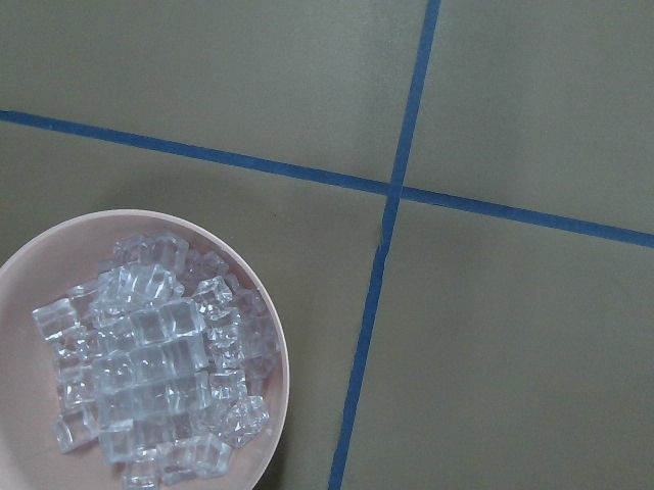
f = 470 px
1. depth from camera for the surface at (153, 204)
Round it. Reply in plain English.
It's about 38 cm away.
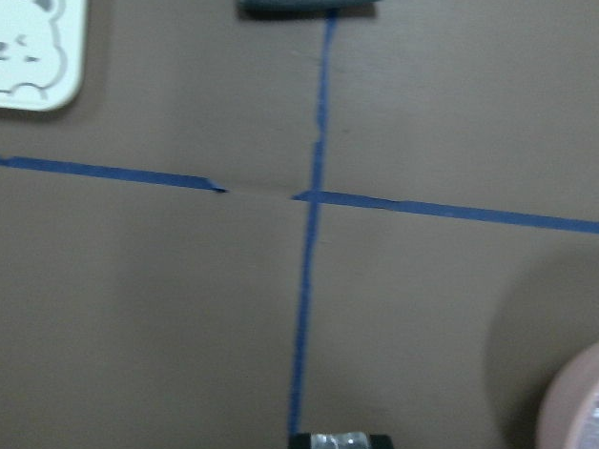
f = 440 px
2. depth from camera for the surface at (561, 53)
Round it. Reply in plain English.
It's about 36 cm away.
